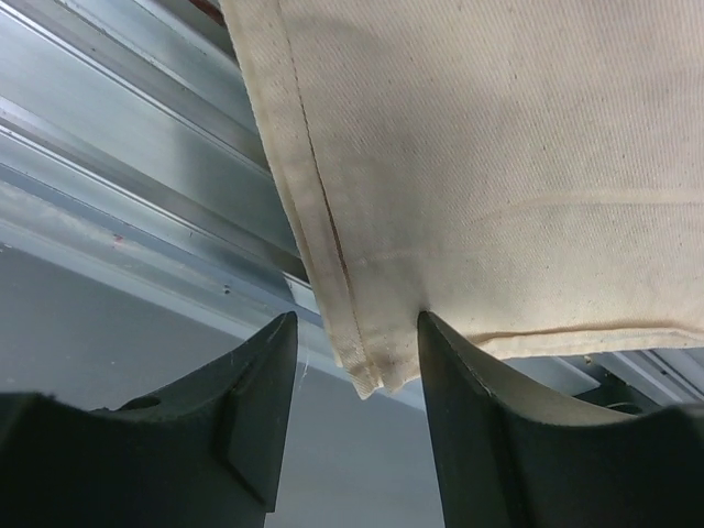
Input: How far away does pixel (x=112, y=501) sit from the point where this was shot?
Output: about 4.6 cm
Input: For pixel (x=448, y=140) and pixel (x=134, y=263), whose distance to the camera is larger?
Output: pixel (x=134, y=263)
Input: How far do you reckon pixel (x=268, y=425) is from pixel (x=448, y=140)?
Output: about 7.9 cm
Input: Could you tell me how far apart pixel (x=197, y=29) and pixel (x=134, y=263) really are?
Output: about 7.8 cm
Input: Estimate the distance between the camera and pixel (x=268, y=425).
Output: about 10.3 cm
Input: Quick one: depth of pixel (x=301, y=173)?
Output: about 10.3 cm
Input: Depth to pixel (x=102, y=100), please.
Output: about 9.4 cm
Input: how far away is pixel (x=197, y=29) from the camera in this shot
Output: about 8.5 cm
